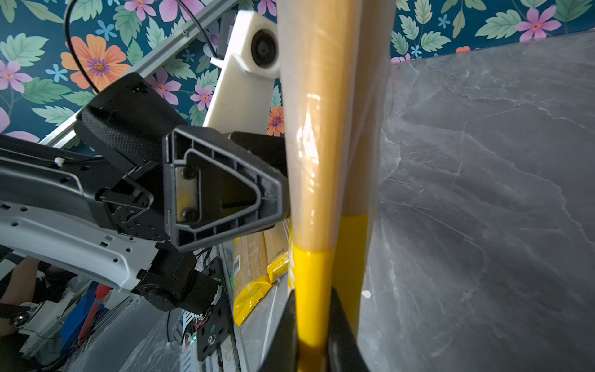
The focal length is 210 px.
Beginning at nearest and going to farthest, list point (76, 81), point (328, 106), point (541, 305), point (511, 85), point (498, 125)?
point (328, 106), point (541, 305), point (498, 125), point (511, 85), point (76, 81)

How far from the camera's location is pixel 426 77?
0.502 m

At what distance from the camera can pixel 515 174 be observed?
0.861 ft

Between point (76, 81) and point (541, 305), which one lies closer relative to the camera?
point (541, 305)

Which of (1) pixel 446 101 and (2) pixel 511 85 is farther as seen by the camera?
(1) pixel 446 101

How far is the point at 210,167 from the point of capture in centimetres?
11.8

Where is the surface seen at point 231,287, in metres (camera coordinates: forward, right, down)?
(0.421, -0.162, 0.205)

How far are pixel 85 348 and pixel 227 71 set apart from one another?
0.922 m

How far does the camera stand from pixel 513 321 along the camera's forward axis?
0.188 meters

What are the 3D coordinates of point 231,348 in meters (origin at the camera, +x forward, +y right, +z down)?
(0.060, -0.023, 0.046)

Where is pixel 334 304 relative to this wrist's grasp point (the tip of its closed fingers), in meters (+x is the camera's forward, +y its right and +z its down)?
(-0.018, 0.009, -0.007)

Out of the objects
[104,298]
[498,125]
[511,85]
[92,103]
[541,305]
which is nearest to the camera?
[92,103]

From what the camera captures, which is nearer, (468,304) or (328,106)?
(328,106)

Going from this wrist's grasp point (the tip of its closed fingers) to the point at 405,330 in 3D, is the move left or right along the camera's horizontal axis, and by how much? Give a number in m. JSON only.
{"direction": "right", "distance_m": 0.103}

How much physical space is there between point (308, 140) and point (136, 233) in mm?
245

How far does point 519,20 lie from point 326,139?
1.959 feet

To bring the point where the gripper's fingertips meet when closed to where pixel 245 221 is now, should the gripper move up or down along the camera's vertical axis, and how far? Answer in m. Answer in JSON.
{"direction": "up", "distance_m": 0.033}

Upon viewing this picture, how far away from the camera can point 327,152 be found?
0.062 meters

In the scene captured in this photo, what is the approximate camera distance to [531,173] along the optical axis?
25.2 cm

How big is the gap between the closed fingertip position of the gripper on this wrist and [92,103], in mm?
197

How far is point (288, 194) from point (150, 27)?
0.677 metres

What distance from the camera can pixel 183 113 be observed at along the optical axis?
592 mm

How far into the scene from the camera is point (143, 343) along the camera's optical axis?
0.465m

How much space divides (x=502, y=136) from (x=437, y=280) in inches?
8.81

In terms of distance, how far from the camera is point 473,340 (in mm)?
195

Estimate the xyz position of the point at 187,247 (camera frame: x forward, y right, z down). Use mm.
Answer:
(110, -66, 34)

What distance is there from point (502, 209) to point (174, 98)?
2.388ft
